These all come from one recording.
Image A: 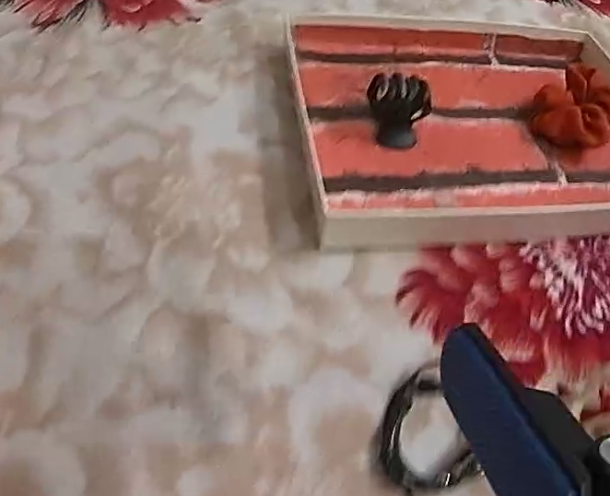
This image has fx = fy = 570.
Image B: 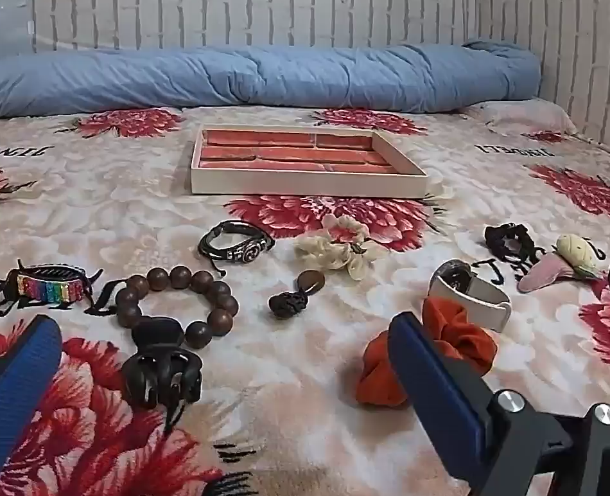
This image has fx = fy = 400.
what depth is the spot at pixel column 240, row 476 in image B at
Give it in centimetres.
~18.3 centimetres
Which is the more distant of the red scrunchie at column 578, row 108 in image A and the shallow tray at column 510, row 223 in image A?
the red scrunchie
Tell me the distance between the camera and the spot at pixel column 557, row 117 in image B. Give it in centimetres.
~109.7 centimetres
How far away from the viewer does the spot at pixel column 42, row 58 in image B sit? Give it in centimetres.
~85.0 centimetres
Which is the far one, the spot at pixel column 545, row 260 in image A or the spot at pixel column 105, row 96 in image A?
the spot at pixel column 105, row 96 in image A
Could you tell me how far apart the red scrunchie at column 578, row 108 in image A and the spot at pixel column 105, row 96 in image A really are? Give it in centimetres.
~39.3 centimetres
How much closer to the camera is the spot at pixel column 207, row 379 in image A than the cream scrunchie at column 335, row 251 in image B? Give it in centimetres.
7.3 centimetres
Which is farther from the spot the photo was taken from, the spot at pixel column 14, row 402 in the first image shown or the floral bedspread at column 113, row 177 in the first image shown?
the floral bedspread at column 113, row 177 in the first image shown
